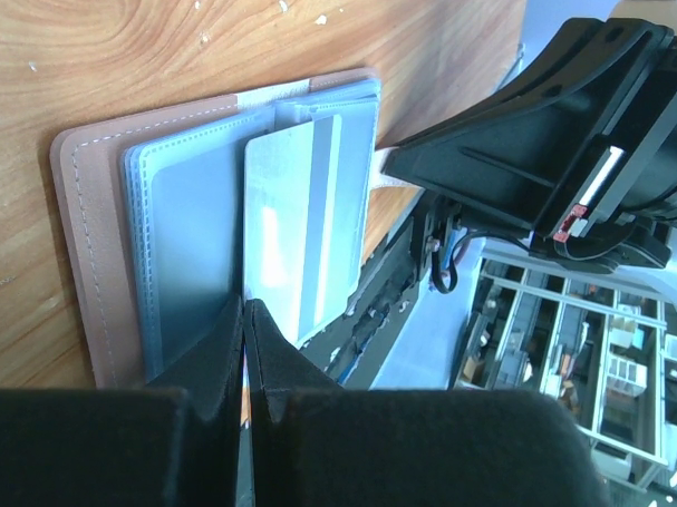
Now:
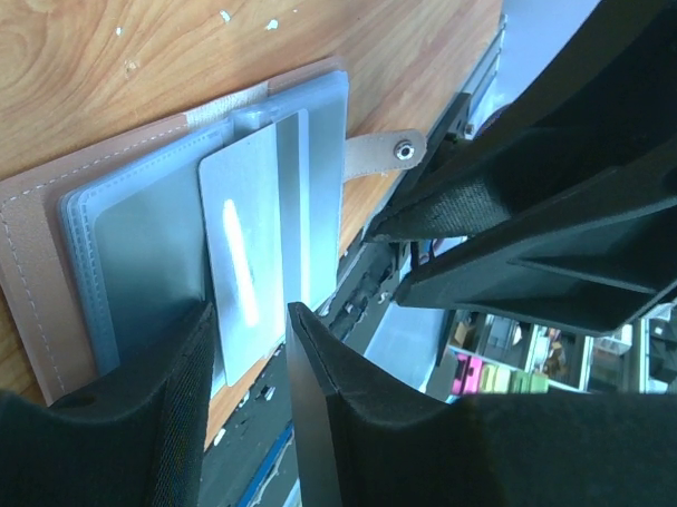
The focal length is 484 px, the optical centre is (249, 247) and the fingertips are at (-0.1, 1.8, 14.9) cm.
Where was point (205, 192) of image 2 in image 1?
[248, 172]
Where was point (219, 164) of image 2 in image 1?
[262, 148]
